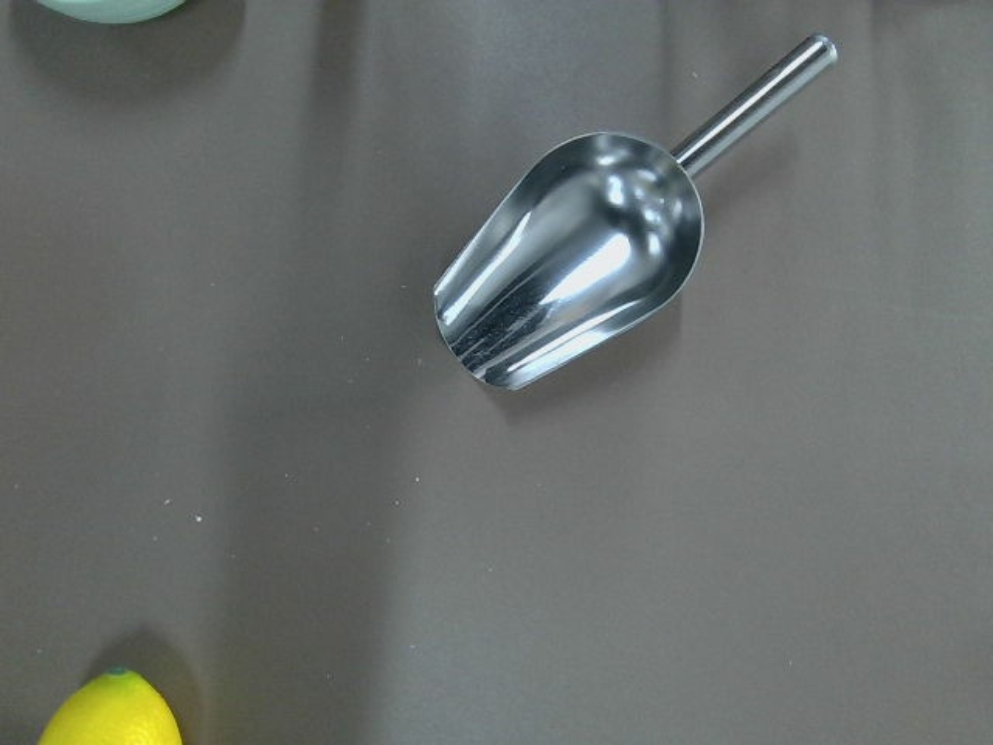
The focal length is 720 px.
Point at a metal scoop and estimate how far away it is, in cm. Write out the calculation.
Location: (587, 247)
Edge pixels: (467, 368), (748, 87)
Apparent size = √((748 − 467)² + (368 − 87)²) = 397 px
Real size ≈ 19.8 cm
Distance from the camera = focal length × real size / apparent size = 720 × 19.8 / 397 = 35.9 cm
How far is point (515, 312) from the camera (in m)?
0.37
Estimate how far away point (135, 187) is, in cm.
39.7
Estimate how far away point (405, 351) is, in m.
0.39
